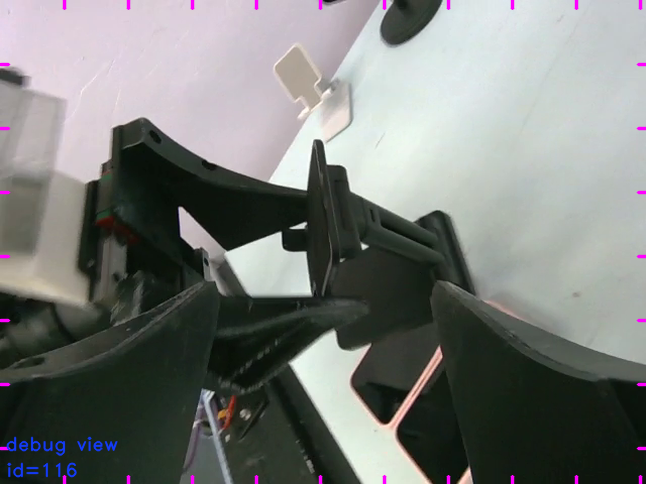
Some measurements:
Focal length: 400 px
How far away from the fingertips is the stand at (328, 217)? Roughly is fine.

4cm

